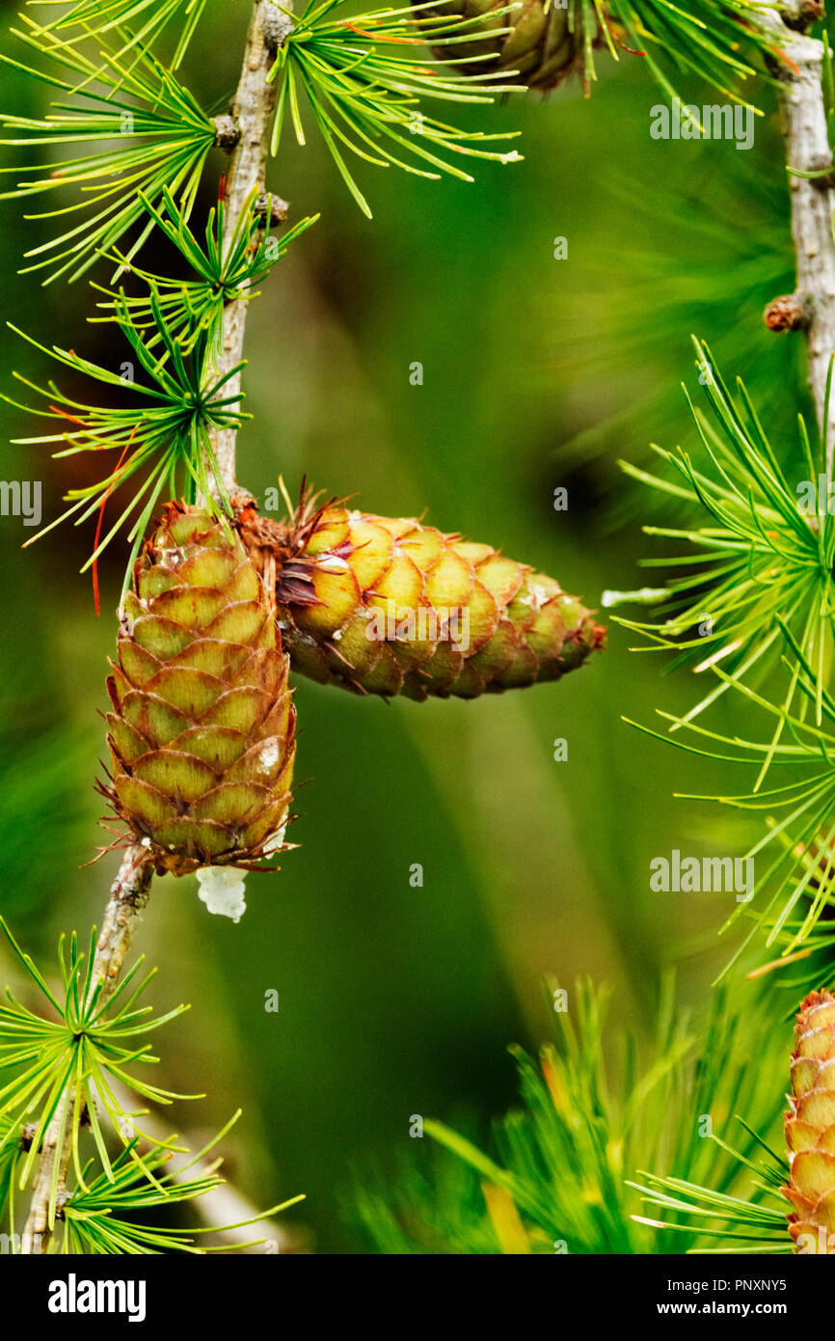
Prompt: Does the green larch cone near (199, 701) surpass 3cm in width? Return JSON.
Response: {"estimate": false}

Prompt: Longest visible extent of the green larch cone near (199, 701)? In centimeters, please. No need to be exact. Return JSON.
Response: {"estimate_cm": 3}

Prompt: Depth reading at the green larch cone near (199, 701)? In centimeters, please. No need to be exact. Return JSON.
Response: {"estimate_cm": 17}

